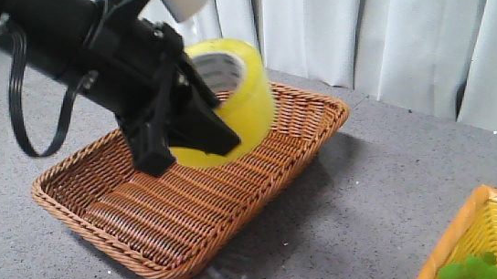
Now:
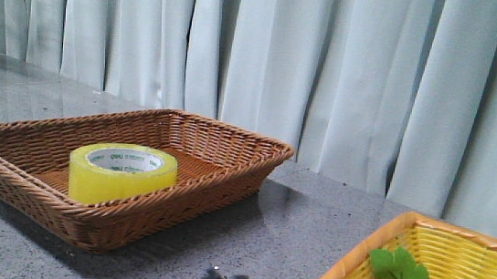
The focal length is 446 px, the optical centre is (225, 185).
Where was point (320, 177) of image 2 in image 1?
[382, 107]
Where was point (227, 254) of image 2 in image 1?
[299, 253]
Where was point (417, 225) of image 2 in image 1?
[489, 201]
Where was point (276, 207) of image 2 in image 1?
[339, 171]
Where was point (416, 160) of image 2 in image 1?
[488, 82]
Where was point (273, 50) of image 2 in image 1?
out of view
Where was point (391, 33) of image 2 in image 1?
out of view
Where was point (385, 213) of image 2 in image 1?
[456, 149]
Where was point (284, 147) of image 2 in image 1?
[337, 106]
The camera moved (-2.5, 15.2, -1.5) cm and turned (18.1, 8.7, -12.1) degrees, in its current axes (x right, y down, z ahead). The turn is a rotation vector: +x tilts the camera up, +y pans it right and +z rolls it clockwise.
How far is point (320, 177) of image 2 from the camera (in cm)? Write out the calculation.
Same point in image 1: (382, 107)
Lens distortion: small
Without the rotation = (382, 107) rotated by (-18.1, -8.7, 12.1) degrees = (307, 275)
Shift in y = 275 - 177 = 98 px
Pixels from centre = 275 - 185 = 90 px
Depth = (focal length * move down - pixels from centre * move ahead) / shift = (446 * 15.2 - 90 * (-1.5)) / 98 = (6779.2 - (-135)) / 98 = 6914.2 / 98 = 70.6 cm
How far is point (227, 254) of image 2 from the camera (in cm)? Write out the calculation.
Same point in image 1: (299, 253)
Lens distortion: small
Without the rotation = (299, 253) rotated by (-18.1, -8.7, 12.1) degrees = (202, 416)
Shift in y = 416 - 254 = 162 px
Pixels from centre = 416 - 185 = 231 px
Depth = (focal length * move down - pixels from centre * move ahead) / shift = (446 * 15.2 - 231 * (-1.5)) / 162 = (6779.2 - (-346.5)) / 162 = 7125.7 / 162 = 44.0 cm
